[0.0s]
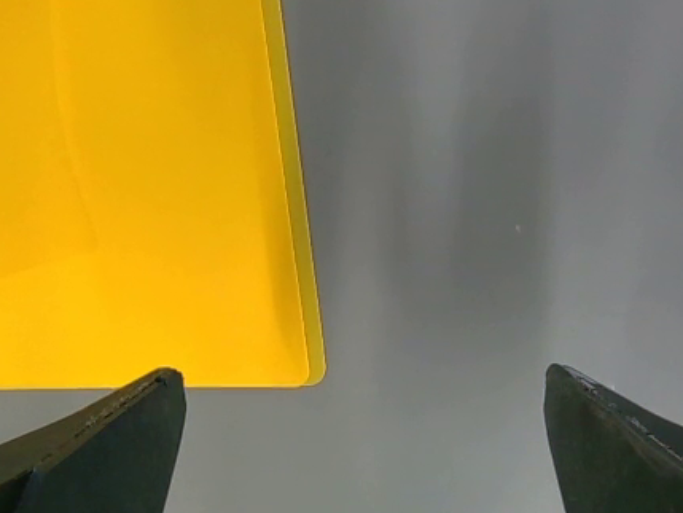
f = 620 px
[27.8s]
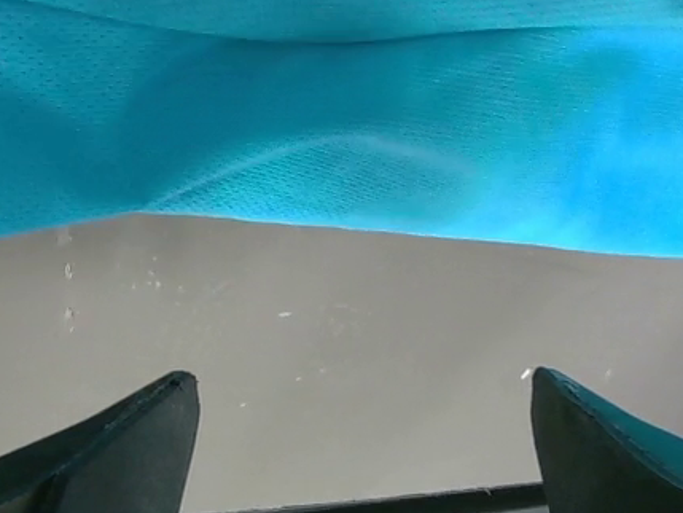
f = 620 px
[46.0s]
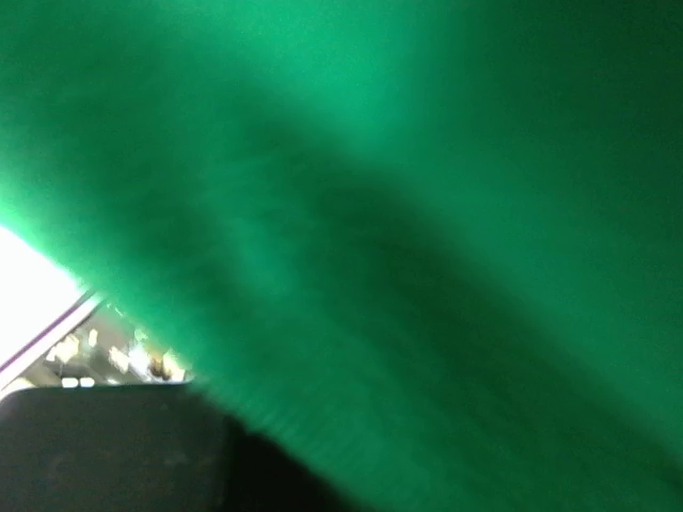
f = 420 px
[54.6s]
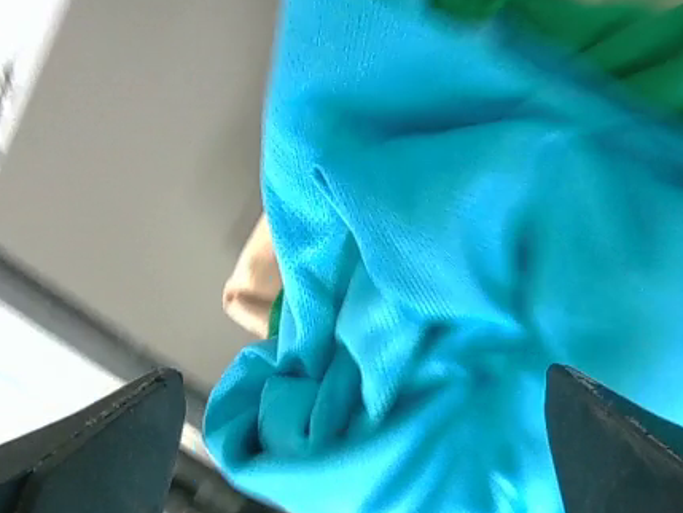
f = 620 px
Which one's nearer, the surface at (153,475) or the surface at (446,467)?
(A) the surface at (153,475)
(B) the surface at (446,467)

(A) the surface at (153,475)

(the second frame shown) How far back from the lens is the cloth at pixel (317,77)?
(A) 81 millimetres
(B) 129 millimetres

(B) 129 millimetres

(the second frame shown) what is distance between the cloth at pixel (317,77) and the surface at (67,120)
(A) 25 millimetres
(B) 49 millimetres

(B) 49 millimetres

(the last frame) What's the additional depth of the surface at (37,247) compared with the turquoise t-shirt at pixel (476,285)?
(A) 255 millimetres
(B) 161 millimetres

(B) 161 millimetres

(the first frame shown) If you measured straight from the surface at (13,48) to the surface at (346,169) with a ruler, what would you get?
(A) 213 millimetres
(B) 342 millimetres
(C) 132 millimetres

(C) 132 millimetres

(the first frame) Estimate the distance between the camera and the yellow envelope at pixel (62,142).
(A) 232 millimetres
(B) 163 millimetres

(A) 232 millimetres

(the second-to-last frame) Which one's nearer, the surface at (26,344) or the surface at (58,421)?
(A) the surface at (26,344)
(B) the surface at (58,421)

(B) the surface at (58,421)

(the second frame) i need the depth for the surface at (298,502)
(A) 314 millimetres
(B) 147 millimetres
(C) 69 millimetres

(A) 314 millimetres

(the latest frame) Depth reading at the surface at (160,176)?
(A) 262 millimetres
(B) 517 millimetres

(A) 262 millimetres

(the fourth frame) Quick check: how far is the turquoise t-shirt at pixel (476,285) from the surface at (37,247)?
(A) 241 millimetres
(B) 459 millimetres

(A) 241 millimetres

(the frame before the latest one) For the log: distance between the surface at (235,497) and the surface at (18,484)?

16 millimetres

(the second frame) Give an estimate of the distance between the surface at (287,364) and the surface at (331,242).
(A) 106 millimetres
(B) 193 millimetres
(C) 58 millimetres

(C) 58 millimetres

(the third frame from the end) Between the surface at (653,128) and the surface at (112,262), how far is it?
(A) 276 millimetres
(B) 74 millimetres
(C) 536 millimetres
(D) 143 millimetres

(D) 143 millimetres

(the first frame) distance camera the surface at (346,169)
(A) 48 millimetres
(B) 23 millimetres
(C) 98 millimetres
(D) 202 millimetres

(D) 202 millimetres

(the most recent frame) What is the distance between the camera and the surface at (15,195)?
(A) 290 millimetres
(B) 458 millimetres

(A) 290 millimetres

